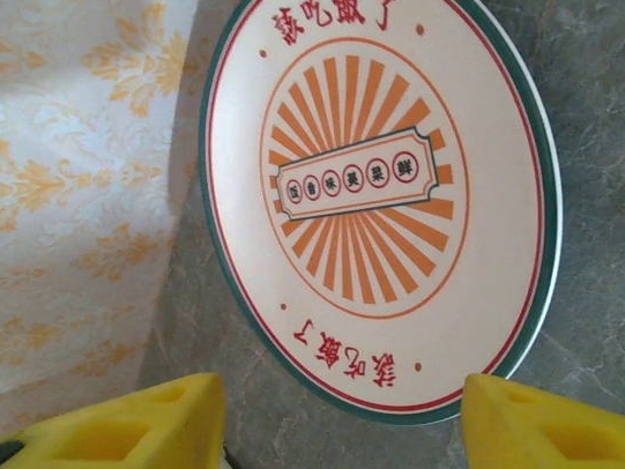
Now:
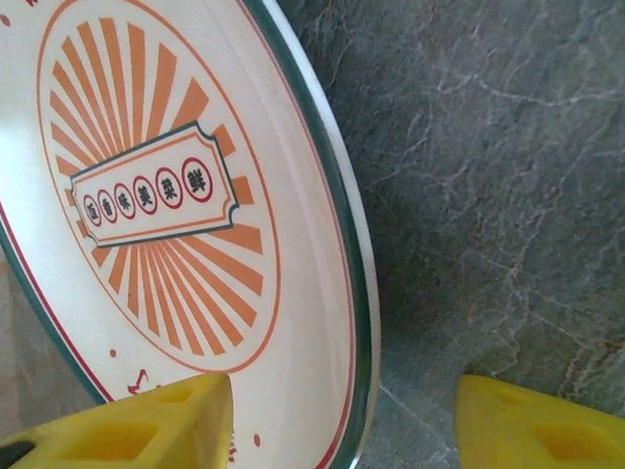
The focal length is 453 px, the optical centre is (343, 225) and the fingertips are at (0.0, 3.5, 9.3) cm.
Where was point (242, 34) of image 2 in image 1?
[479, 69]
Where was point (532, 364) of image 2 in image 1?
out of view
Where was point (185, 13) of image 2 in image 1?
[429, 55]
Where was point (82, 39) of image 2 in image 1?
[325, 69]
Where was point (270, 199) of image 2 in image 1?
[469, 179]
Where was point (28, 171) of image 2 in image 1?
[239, 160]
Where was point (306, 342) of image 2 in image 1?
[479, 284]
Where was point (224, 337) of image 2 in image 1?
[399, 287]
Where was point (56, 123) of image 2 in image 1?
[278, 126]
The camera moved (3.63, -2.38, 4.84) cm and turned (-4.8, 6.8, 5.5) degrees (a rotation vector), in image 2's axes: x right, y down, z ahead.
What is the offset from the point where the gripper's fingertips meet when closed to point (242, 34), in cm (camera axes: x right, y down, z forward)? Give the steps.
In image 1: (479, 69)
Lens distortion: small
Corrected for the turn = (479, 69) rotated by (4.8, -6.8, -5.5) degrees = (408, 20)
Shift in x = 408 − 242 = 166 px
Pixels from centre = 408 − 343 = 65 px
Depth = (focal length × move right − pixels from centre × move ahead) / shift = (453 × 3.63 − 65 × 4.84) / 166 = (1644.39 − 314.6) / 166 = 1329.79 / 166 = 8.0 cm
Right of the camera = (x − centre x) × depth / focal length = (242 − 343) × 8.0 / 453 = -1.8 cm
Down from the camera = (y − centre y) × depth / focal length = (34 − 225) × 8.0 / 453 = -3.4 cm
Offset = (right, down, depth) − fingertips = (-1.8, -3.4, 8.0) − (0.0, 3.5, 9.3) = (-1.8, -6.9, -1.3) cm
Would the fingertips close on that exact spot? no
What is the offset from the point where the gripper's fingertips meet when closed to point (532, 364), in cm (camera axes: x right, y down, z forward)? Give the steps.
In image 1: out of view, so can't triangulate
Depth ≈ 8.0 cm
Right of the camera = (x − centre x) × depth / focal length = (532 − 343) × 8.0 / 453 = 3.3 cm
Down from the camera = (y − centre y) × depth / focal length = (364 − 225) × 8.0 / 453 = 2.5 cm
Offset = (right, down, depth) − fingertips = (3.3, 2.5, 8.0) − (0.0, 3.5, 9.3) = (3.3, -1.0, -1.3) cm
Would the fingertips close on that exact spot? maybe
